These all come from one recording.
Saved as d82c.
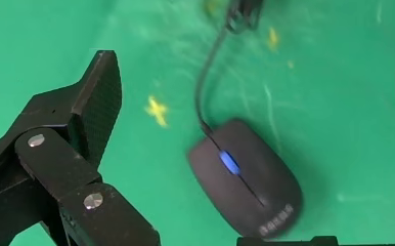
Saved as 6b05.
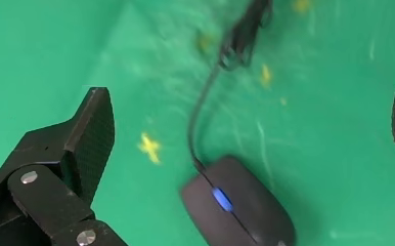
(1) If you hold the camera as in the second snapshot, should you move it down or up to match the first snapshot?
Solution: down
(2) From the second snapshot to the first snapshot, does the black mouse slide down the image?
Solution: no
